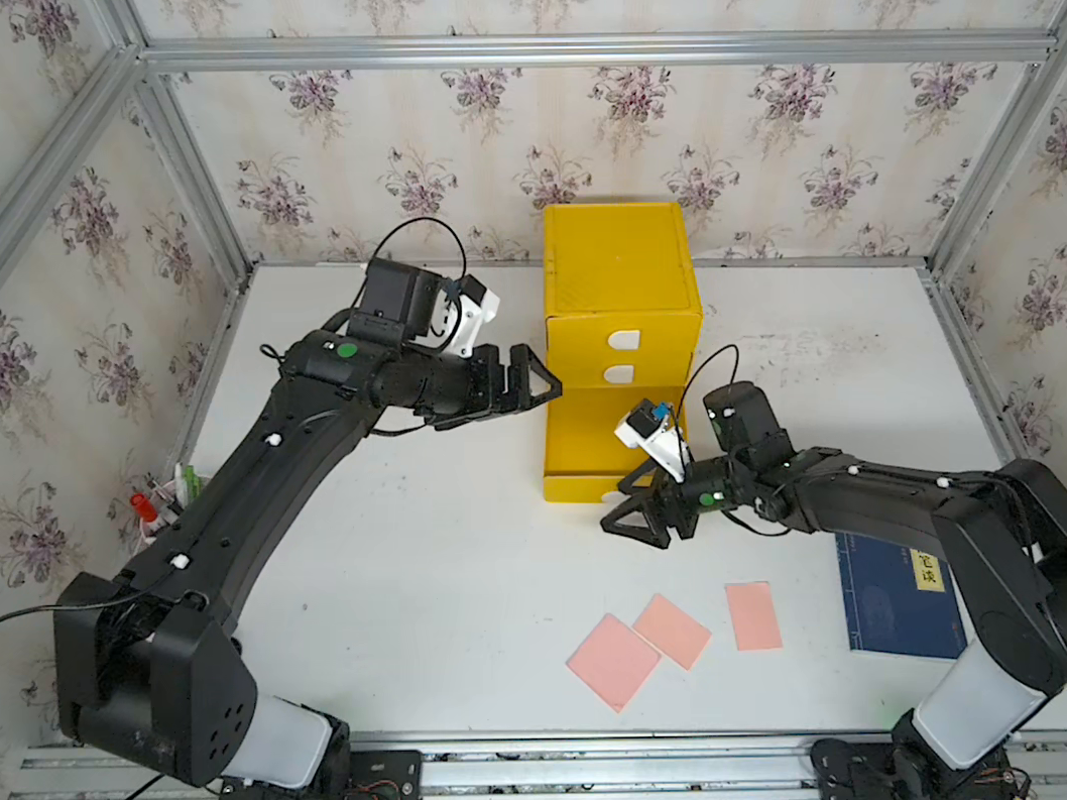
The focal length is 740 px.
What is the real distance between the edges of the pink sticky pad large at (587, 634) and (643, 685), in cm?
8.2
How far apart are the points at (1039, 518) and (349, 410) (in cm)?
50.0
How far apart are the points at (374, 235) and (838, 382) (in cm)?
77.1
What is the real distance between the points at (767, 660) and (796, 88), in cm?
75.6
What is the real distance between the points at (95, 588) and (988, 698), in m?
0.620
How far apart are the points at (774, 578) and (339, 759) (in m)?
0.520
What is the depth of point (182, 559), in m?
0.438
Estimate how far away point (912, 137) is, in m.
1.105
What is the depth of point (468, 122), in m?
1.077
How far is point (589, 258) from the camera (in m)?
0.929
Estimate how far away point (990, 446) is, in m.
1.029
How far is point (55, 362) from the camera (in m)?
0.834
